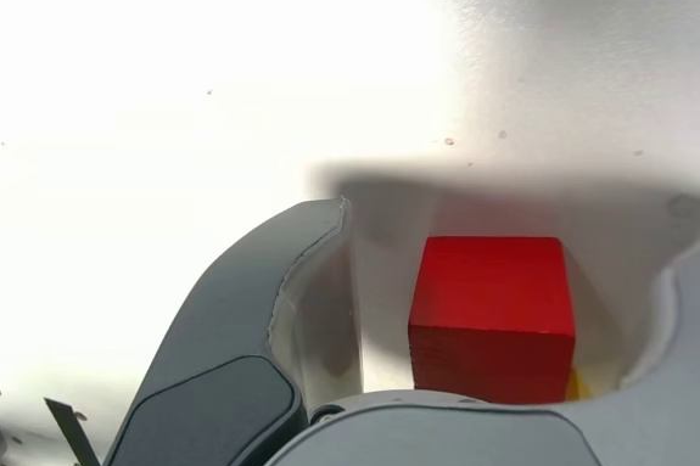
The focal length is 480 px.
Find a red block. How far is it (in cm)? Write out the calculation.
Pixel: (491, 319)
Endpoints: (409, 320), (572, 320)
Size in pixels = 572 − 409 = 163 px
Physical size ≈ 3.8 cm
Distance = focal length × physical size ÷ size in pixels = 480 × 3.8 ÷ 163 = 11.2 cm
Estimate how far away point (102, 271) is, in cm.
20.7
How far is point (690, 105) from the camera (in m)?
0.11
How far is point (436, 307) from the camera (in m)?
0.12
